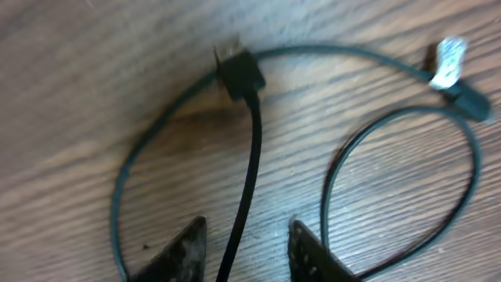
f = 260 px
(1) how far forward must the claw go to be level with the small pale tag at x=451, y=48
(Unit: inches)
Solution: 1.8 inches
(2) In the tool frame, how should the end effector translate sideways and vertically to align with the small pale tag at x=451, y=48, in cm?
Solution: 8.8 centimeters to the right; 6.0 centimeters up
